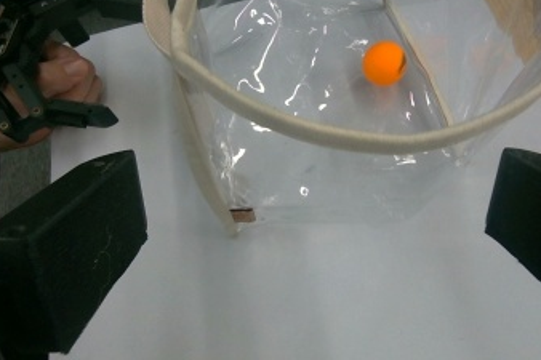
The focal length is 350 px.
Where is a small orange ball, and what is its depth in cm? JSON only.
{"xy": [384, 60], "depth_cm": 33.8}
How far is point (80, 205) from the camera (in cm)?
6.5
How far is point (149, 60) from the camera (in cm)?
39.1
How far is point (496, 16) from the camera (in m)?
0.383
